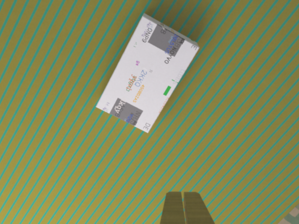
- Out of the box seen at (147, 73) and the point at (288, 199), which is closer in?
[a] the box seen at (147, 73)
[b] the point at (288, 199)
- [a] the box seen at (147, 73)
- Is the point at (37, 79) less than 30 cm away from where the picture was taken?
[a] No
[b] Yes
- [a] No
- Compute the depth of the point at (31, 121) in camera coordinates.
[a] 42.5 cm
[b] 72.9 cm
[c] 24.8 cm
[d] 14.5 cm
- [a] 42.5 cm
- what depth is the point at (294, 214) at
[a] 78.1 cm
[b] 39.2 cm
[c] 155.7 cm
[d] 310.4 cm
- [c] 155.7 cm
